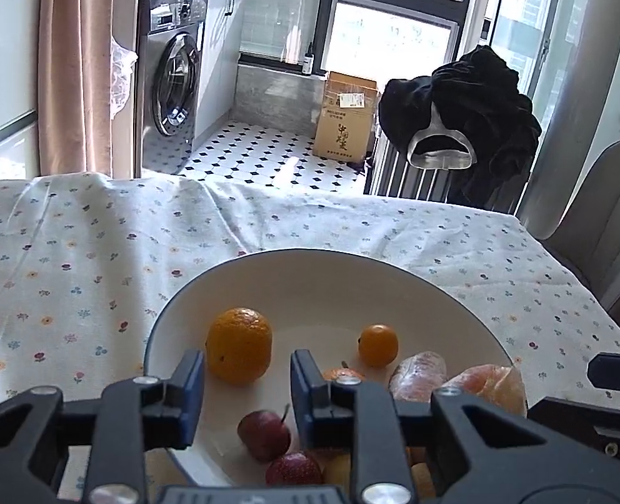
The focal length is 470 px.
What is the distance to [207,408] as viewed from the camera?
22.4cm

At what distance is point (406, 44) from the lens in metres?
2.55

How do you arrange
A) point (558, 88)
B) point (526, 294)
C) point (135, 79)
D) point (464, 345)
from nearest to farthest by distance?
1. point (464, 345)
2. point (526, 294)
3. point (558, 88)
4. point (135, 79)

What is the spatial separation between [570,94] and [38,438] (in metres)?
1.36

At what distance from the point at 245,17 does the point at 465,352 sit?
2.71 meters

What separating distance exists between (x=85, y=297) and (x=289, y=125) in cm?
263.2

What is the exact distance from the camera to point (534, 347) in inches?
13.21

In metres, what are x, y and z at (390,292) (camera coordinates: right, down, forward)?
(0.055, 0.027, 0.310)

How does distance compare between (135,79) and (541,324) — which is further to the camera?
(135,79)

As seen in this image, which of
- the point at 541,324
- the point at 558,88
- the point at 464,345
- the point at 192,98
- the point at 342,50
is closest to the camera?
the point at 464,345

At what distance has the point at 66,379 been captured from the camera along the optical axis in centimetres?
22.6

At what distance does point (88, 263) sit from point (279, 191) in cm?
20.8

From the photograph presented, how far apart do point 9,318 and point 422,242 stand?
35.8 cm

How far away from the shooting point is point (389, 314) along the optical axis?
0.30 meters

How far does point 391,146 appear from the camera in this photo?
123.6 centimetres

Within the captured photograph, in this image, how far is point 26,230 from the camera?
0.33 meters

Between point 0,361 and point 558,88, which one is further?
point 558,88

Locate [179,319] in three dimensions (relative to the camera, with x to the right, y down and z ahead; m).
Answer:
(-0.069, 0.036, 0.241)

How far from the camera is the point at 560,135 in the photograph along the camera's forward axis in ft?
3.77

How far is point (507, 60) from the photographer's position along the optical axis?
180.5cm

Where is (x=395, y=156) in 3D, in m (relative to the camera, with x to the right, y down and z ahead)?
(0.237, -0.261, 1.246)

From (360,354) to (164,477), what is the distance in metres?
0.14

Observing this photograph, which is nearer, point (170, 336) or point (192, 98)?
point (170, 336)
